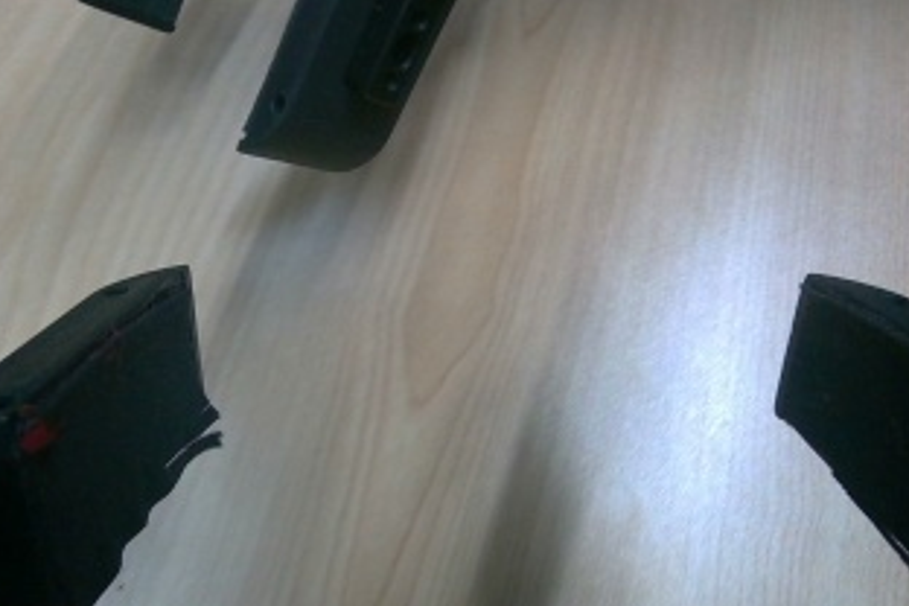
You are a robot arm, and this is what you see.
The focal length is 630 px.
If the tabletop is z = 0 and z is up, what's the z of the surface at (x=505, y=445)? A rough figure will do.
0 inches.
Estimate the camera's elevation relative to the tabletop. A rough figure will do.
7 inches.
